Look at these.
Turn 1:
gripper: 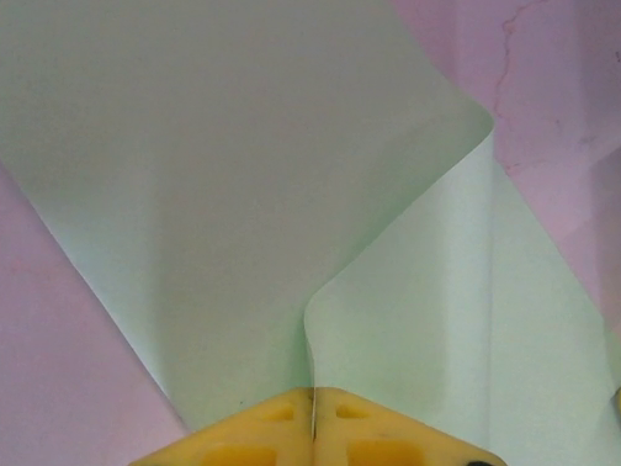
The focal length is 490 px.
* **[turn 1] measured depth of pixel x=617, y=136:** 147 millimeters
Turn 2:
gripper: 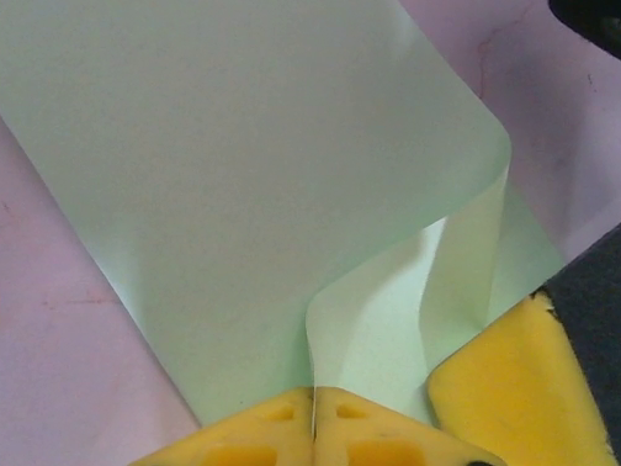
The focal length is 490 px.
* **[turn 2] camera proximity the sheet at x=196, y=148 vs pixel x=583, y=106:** The sheet at x=196, y=148
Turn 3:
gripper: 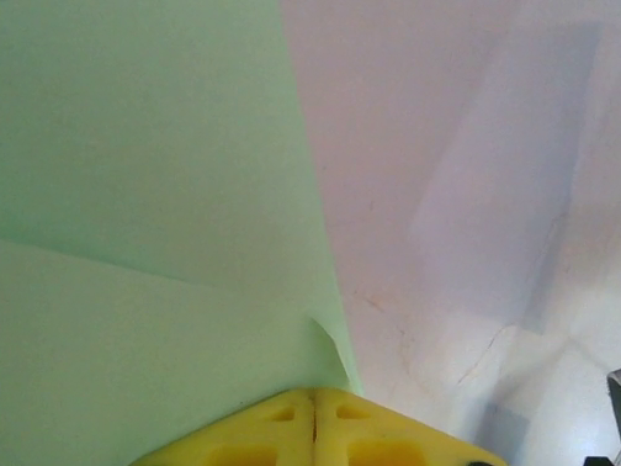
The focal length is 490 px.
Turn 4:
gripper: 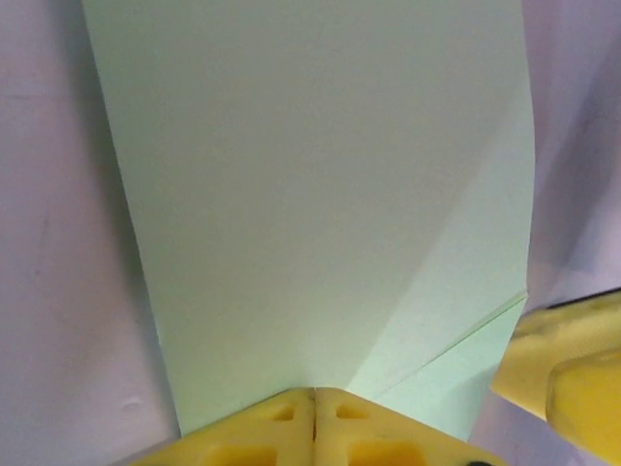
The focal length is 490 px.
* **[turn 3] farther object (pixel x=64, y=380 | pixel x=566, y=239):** Pixel x=566, y=239
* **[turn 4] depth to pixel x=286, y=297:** 82 millimeters
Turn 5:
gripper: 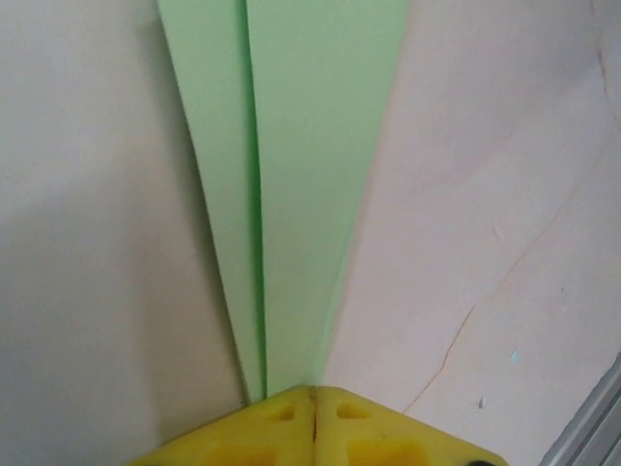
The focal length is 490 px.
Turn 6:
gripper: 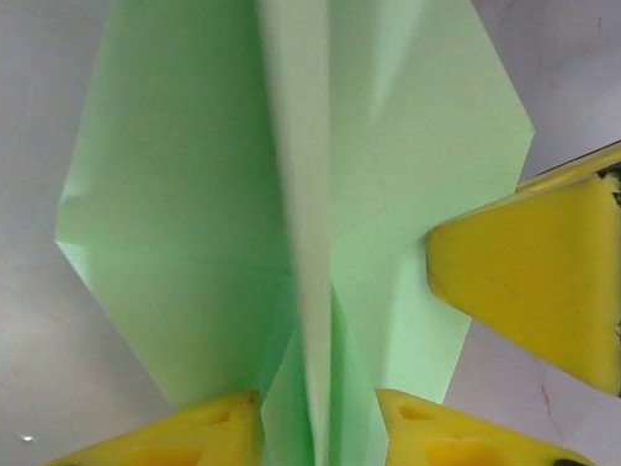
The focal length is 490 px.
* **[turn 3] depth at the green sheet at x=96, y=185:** 58 millimeters
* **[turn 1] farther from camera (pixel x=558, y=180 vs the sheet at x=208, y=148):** Pixel x=558, y=180
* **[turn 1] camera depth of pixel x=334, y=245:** 108 millimeters
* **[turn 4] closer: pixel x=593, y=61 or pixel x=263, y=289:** Pixel x=263, y=289
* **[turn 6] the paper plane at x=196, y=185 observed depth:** 92 millimeters
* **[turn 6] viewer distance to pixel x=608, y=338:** 71 millimeters
